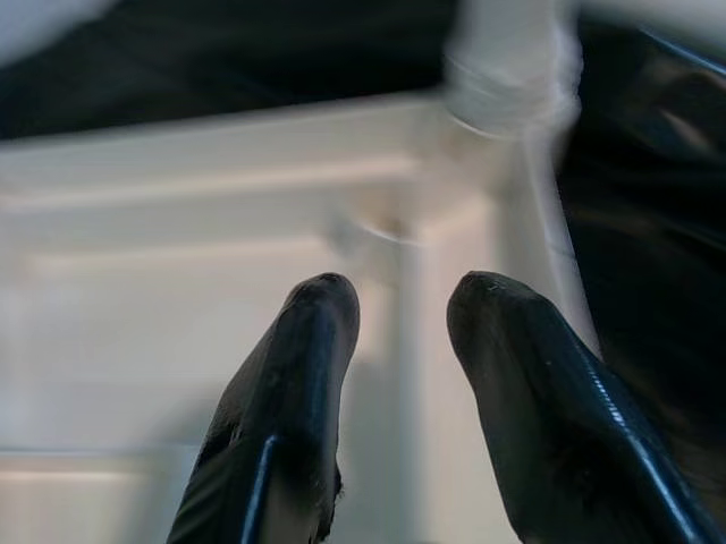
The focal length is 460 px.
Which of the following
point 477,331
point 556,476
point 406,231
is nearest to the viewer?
point 556,476

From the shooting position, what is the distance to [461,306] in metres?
0.096

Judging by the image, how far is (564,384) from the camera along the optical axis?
60 mm

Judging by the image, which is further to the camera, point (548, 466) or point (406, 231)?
point (406, 231)

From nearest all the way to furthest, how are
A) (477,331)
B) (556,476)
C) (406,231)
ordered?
(556,476) → (477,331) → (406,231)

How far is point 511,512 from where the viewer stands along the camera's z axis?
0.235 feet

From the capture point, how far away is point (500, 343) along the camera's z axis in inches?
2.89

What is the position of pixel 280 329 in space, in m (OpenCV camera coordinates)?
(-0.014, 0.009, 0.073)

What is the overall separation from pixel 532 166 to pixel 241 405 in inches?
6.36

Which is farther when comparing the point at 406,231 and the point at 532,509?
the point at 406,231

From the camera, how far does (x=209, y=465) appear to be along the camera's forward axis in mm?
59

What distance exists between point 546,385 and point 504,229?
135 millimetres

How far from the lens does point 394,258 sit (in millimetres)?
186

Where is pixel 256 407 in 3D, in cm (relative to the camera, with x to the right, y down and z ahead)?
(-1.5, 1.8, 6.1)

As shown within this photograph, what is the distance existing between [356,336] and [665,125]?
0.652ft

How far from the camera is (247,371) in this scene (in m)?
0.069

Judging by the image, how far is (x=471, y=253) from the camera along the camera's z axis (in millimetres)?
184

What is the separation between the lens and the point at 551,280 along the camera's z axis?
16.5 centimetres

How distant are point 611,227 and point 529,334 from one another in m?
0.137

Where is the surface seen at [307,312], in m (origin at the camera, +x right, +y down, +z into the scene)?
(-0.010, 0.006, 0.076)

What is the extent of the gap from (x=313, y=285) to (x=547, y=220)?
4.87 inches

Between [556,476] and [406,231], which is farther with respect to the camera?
[406,231]
